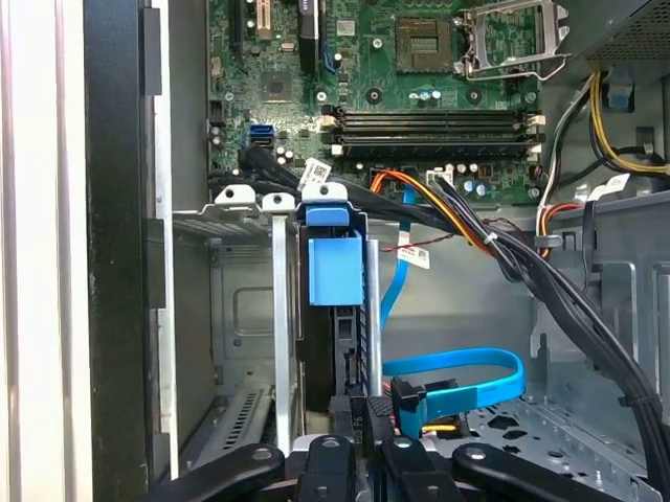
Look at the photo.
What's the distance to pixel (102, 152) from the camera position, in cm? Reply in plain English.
Pixel (102, 152) sits 14.0 cm from the camera.
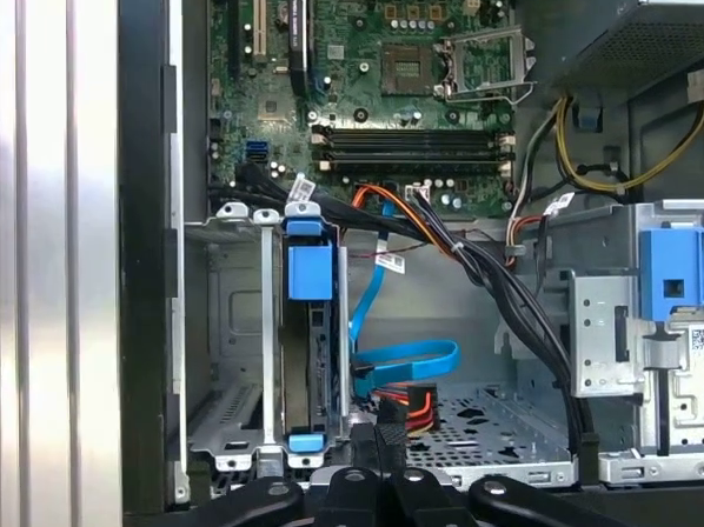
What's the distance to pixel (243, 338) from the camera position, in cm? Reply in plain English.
Pixel (243, 338) sits 37.8 cm from the camera.
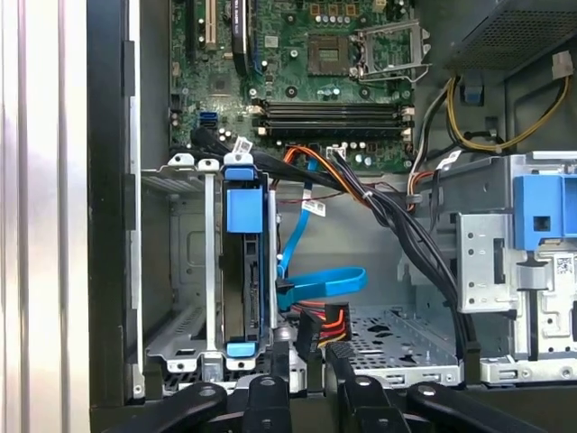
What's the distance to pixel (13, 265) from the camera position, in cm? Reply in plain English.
Pixel (13, 265) sits 35.7 cm from the camera.
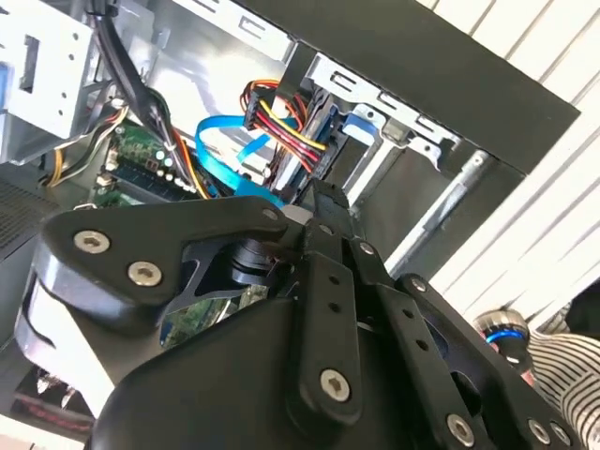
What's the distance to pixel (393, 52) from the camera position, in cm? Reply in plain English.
Pixel (393, 52) sits 16.0 cm from the camera.
